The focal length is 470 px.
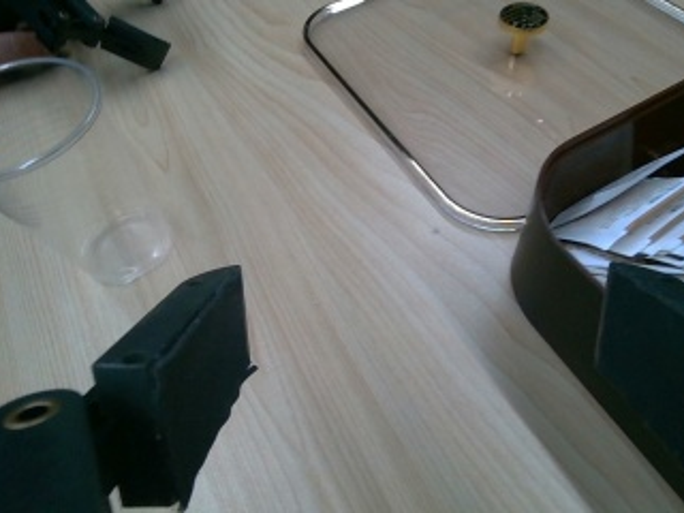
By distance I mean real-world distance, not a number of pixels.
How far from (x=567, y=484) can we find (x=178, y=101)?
32.5cm

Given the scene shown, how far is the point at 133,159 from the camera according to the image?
12.10 inches

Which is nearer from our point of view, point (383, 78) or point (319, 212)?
point (319, 212)

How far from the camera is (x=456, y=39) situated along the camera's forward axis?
1.106 ft

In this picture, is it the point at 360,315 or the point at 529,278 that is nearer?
the point at 529,278

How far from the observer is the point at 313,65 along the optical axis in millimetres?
339

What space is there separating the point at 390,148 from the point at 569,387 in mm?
169

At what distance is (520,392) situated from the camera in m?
0.198

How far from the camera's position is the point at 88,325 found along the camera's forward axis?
0.800 feet

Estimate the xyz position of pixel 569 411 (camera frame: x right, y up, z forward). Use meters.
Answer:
(0.098, -0.067, 0.191)

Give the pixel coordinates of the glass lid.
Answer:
(432,97)

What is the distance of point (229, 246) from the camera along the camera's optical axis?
0.260 m

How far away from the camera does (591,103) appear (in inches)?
11.29

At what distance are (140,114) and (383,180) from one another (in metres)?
0.181

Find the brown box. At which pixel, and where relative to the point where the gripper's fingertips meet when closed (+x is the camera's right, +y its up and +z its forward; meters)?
(614, 214), offset (0.103, 0.025, 0.086)

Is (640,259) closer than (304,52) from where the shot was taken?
Yes

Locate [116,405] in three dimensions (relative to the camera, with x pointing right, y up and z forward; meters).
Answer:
(-0.030, -0.020, 0.065)

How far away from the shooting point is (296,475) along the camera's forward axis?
0.193m

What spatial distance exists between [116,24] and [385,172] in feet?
0.691
